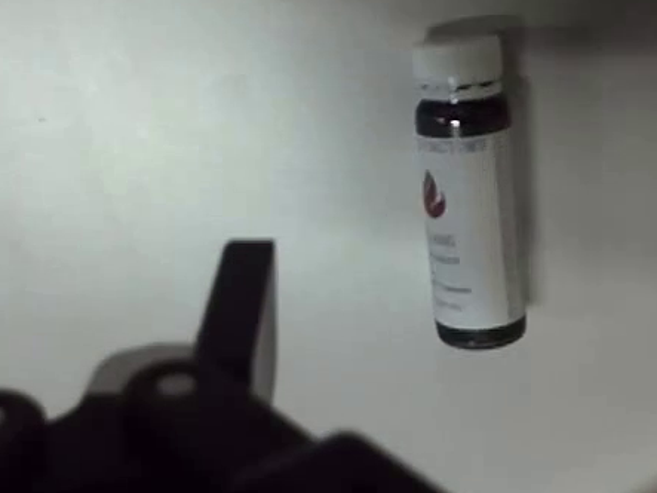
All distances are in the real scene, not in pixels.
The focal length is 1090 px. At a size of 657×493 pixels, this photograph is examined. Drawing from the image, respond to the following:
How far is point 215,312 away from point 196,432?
0.028m

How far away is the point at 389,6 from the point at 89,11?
7.7 cm

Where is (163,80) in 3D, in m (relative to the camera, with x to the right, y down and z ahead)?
(-0.043, -0.043, 0.283)

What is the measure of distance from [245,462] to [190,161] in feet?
0.639

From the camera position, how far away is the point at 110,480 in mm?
115

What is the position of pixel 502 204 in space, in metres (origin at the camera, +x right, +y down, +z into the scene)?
(0.043, -0.011, 0.266)

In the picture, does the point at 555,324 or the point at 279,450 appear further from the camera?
the point at 555,324

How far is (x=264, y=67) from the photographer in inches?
11.00

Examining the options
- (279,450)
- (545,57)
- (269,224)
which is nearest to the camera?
(279,450)

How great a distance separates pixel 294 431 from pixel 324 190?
18.4 centimetres

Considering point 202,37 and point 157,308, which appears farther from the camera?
point 157,308

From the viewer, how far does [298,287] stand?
0.298m

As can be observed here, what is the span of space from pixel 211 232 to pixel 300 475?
0.204m

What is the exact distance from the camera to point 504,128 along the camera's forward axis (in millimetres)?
263

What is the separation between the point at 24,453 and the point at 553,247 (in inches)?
8.04

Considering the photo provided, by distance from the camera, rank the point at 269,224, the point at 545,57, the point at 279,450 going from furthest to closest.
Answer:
1. the point at 269,224
2. the point at 545,57
3. the point at 279,450

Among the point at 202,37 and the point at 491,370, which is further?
the point at 491,370

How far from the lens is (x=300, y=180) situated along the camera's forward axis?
0.947 ft

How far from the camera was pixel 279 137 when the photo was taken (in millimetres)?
285

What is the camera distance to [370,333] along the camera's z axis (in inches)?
11.86

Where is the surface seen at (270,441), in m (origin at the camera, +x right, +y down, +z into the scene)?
(-0.005, 0.018, 0.105)

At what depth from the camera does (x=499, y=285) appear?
10.64 inches

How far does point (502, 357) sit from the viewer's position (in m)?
0.300
